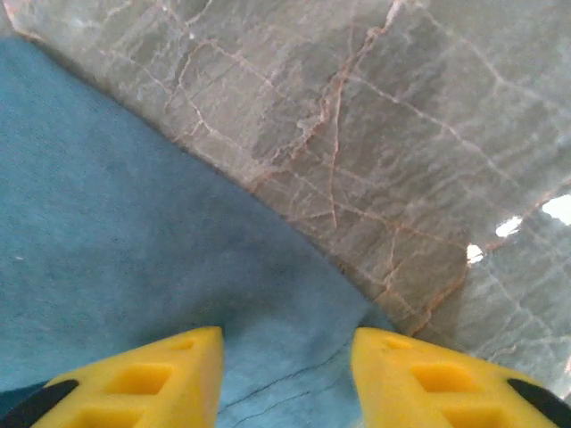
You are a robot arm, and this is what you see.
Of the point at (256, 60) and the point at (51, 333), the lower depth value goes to the point at (256, 60).
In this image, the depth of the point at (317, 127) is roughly 7.5 cm.
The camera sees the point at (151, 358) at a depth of 7.2 cm.
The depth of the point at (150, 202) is 8.4 cm.
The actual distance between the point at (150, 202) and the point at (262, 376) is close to 5.6 cm.
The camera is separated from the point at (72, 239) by 9.0 cm.
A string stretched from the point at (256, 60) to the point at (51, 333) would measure 9.5 cm.
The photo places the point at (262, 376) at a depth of 9.6 cm.
